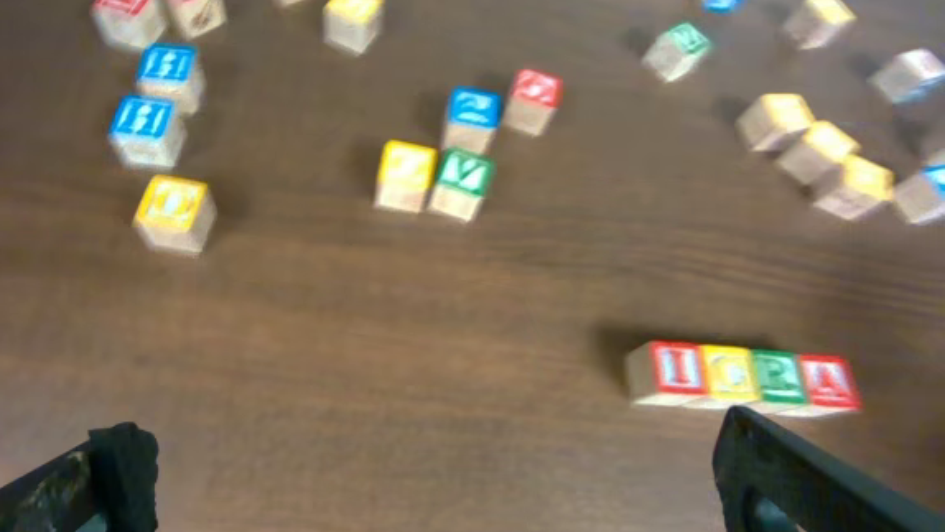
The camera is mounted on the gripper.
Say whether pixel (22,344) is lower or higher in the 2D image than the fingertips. higher
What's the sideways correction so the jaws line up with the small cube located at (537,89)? right by 8.3 cm
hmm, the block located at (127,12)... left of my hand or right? left
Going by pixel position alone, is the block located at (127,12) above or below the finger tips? above
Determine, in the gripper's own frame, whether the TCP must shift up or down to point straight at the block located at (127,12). up
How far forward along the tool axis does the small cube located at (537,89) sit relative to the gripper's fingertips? 31.6 cm
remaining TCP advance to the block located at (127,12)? 31.4 cm
